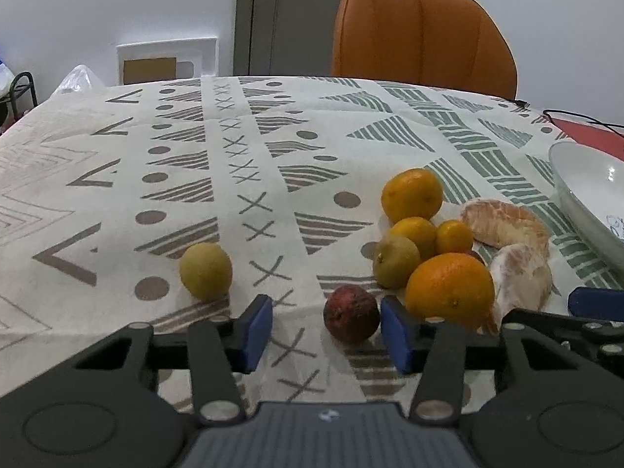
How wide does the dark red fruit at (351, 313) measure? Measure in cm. about 2.6 centimeters
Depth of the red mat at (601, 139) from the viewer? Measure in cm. about 50.7 centimeters
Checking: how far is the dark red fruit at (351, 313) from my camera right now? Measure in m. about 0.151 meters
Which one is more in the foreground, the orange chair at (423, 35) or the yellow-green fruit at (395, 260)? the yellow-green fruit
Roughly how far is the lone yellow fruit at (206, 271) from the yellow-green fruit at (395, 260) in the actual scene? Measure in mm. about 91 millimeters
